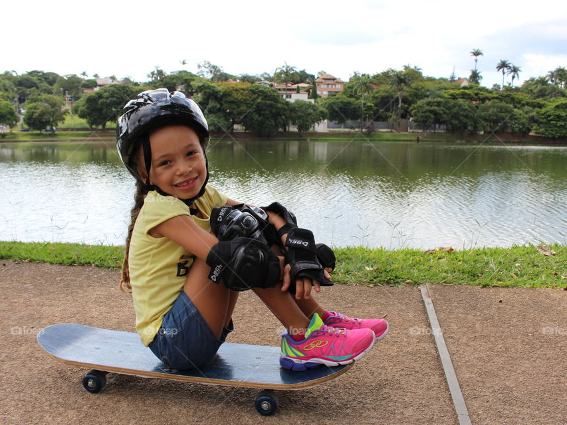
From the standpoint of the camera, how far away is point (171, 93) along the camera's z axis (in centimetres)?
241

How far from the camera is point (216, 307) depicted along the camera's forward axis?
2.24 metres

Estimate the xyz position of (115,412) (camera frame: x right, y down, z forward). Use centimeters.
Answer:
(-89, 105, 241)

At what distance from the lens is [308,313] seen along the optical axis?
2.46 meters

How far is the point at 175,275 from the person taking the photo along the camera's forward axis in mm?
2299

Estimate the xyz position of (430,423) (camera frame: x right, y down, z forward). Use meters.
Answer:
(0.75, 1.08, 2.34)

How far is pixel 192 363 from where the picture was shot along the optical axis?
7.61 feet

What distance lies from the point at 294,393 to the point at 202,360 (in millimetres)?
609

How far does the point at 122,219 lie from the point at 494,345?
35.5 ft

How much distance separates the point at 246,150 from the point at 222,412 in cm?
3471

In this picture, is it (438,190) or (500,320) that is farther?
(438,190)

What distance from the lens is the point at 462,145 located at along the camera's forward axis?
147 ft

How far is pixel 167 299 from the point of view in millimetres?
2277

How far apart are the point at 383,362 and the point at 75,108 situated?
1966 inches

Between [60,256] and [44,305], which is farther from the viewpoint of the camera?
[60,256]

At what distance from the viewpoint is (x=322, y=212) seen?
13.5 m

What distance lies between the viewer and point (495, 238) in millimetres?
11262

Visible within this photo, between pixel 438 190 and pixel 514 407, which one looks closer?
pixel 514 407

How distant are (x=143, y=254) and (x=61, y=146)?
43.5 metres

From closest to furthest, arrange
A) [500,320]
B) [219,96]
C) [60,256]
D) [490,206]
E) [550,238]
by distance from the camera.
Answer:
1. [500,320]
2. [60,256]
3. [550,238]
4. [490,206]
5. [219,96]

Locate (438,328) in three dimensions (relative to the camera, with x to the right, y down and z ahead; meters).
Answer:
(1.14, 0.86, 3.40)

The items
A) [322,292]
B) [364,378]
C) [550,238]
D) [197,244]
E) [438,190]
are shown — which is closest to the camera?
[197,244]

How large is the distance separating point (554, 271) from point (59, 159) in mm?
29838
